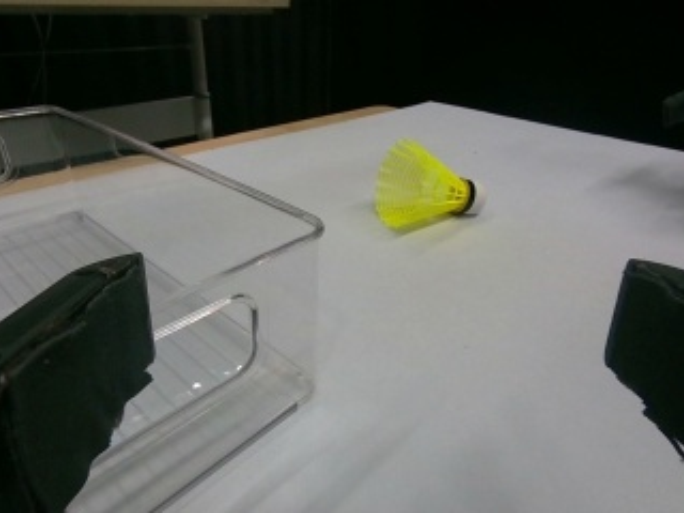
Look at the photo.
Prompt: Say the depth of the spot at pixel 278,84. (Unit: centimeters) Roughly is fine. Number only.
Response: 169

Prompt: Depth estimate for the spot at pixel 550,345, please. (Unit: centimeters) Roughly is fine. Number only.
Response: 23

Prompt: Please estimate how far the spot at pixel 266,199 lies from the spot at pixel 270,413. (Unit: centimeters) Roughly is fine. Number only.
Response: 8

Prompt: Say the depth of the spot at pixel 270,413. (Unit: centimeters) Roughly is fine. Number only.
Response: 18

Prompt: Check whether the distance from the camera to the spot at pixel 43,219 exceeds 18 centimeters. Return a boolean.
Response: True

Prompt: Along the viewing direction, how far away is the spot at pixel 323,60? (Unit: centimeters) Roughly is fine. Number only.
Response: 165

